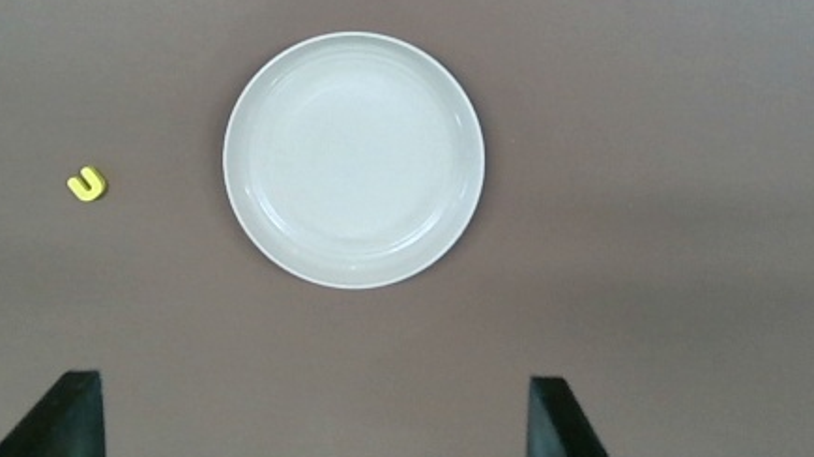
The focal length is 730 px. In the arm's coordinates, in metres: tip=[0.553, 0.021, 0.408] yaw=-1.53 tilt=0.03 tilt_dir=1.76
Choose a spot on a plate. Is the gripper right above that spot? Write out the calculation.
Plate: pixel (354, 148)
Spot straight below the gripper: (366, 142)
Offset right in the picture ~ -0.009 m
Offset up in the picture ~ -0.005 m
Picture right, in the arm's axes = (cos(yaw), sin(yaw)) = (cos(-1.53), sin(-1.53)) = (0.041, -0.999)
Picture up, in the arm's axes = (-sin(yaw), cos(yaw)) = (0.999, 0.041)
Move = offset right * picture right + offset up * picture up = -0.009 * (0.041, -0.999) + (-0.005) * (0.999, 0.041) = (-0.005, 0.009) m
Goal = tip + move = (0.553, 0.021) + (-0.005, 0.009) = (0.548, 0.030) m
Distance to move = sqrt((-0.005)**2 + 0.009**2) = 0.010 m
Lined up (within 0.02 m)? 0.010 < 0.02, so yes
